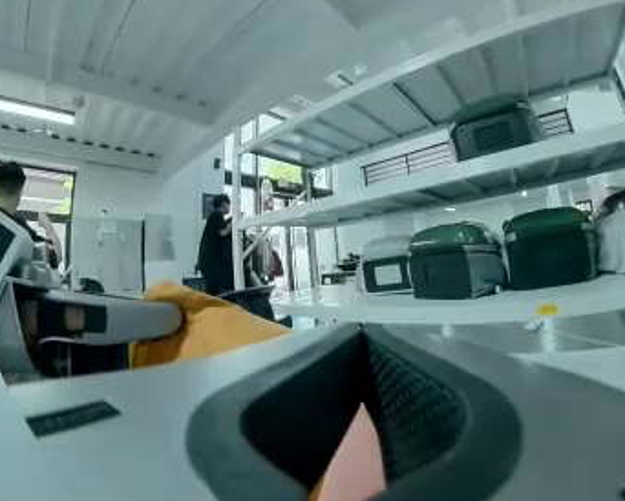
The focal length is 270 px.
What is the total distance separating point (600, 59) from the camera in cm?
54.3

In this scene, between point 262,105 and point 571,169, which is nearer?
point 571,169

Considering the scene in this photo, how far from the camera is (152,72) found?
6.692 feet

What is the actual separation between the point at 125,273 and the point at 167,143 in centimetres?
186.1

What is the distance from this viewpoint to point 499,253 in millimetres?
789

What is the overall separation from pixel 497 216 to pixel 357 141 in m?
4.12

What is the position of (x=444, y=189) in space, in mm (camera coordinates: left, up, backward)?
(-512, 228, -971)

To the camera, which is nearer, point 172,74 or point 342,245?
point 172,74

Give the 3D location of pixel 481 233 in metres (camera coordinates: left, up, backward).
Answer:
(-0.552, 0.041, -0.804)

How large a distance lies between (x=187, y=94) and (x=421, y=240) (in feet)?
8.90

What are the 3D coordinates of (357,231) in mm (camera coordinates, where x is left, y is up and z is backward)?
(-919, 386, -5691)

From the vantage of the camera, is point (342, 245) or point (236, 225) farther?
point (342, 245)

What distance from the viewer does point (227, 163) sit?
501.2 cm

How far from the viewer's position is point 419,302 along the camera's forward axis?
908mm

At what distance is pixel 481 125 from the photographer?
706 mm

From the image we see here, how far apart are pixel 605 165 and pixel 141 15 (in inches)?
111.17

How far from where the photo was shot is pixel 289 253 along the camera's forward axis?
5808 millimetres

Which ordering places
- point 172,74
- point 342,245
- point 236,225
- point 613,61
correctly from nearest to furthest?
point 613,61, point 236,225, point 172,74, point 342,245

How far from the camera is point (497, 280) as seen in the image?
76.8 cm

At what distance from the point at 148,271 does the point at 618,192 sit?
15.838 feet

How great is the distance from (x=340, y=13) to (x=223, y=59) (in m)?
1.14

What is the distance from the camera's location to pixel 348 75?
488.2cm

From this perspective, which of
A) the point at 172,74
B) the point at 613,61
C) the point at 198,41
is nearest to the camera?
the point at 613,61
